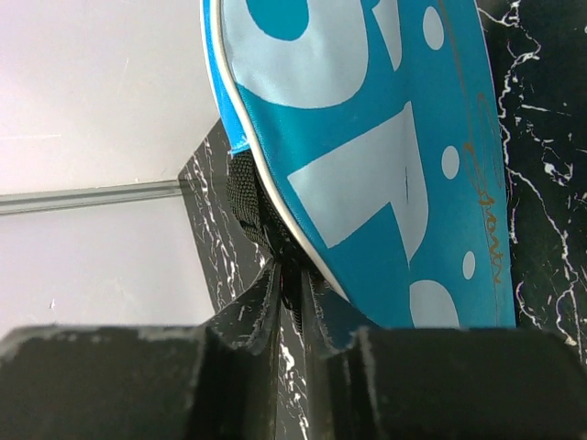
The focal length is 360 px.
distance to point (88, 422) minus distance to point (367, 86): -13 centimeters
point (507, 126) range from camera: 27 centimeters
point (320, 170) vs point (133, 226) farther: point (133, 226)
